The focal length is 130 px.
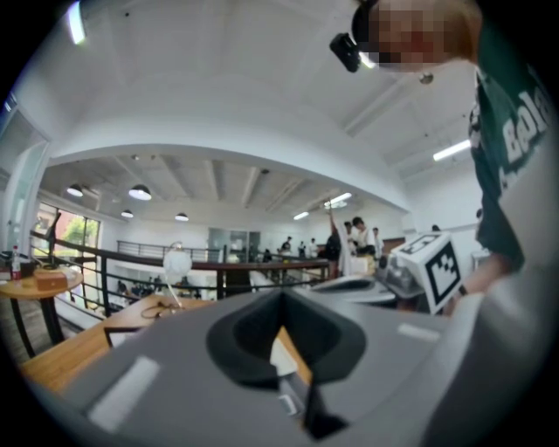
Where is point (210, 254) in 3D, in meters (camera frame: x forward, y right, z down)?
(5.857, -3.422, 1.503)

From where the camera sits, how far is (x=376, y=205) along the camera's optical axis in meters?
4.507

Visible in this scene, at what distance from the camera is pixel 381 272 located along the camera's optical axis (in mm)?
153

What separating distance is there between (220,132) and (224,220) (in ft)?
18.273

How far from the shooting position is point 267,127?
157.6 centimetres

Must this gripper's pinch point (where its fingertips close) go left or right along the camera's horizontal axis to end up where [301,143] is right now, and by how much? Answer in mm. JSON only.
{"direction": "right", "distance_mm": 294}

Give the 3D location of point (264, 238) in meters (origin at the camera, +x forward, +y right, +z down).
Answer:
(6.857, -0.901, 0.800)

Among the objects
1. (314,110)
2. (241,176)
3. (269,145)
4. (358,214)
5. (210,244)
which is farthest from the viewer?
(210,244)

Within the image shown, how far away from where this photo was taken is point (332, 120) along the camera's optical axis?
216.6cm

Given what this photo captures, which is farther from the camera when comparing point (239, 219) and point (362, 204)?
point (239, 219)

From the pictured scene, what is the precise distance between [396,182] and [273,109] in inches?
145.03

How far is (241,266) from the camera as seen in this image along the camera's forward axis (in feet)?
3.962

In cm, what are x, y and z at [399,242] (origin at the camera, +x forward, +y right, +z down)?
(351.9, 398.5, 62.8)

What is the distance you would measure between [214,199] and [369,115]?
6.862 metres

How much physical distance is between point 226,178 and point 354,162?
439.4cm

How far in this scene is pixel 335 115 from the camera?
2.118 meters

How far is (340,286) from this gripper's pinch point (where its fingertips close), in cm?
12.3

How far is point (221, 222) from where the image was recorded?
6.289m

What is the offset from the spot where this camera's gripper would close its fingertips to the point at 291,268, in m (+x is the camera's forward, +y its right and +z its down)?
(1.229, 0.098, 0.420)

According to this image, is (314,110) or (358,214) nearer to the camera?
(314,110)

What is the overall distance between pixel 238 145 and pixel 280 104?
1.244 m

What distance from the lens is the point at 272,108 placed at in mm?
1674

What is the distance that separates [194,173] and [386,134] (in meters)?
5.967

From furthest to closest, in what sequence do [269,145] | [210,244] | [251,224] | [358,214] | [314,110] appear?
[251,224] → [210,244] → [358,214] → [314,110] → [269,145]

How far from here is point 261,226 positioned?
6.980 m

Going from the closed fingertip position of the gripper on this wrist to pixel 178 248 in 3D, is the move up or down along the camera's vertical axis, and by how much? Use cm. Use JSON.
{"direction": "down", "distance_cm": 6.7}

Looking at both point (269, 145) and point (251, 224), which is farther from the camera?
point (251, 224)
